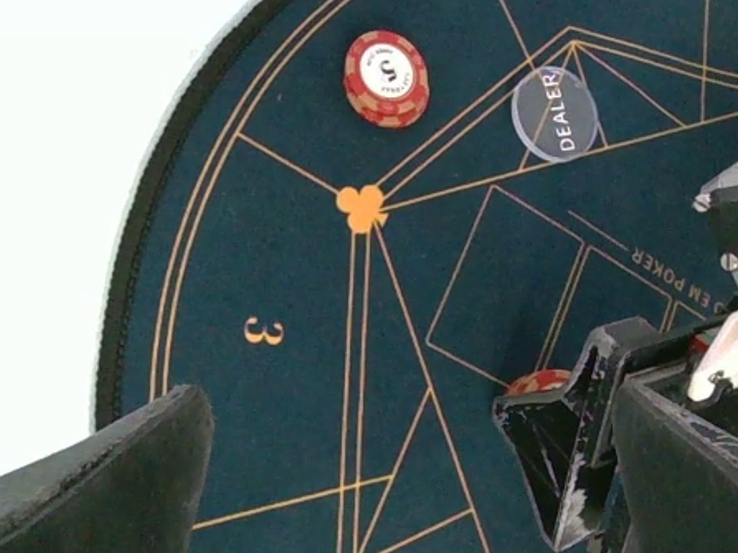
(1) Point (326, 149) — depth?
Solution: 13.0 inches
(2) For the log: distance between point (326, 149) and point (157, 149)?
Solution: 2.9 inches
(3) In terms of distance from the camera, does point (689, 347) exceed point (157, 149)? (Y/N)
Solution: N
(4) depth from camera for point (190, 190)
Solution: 12.1 inches
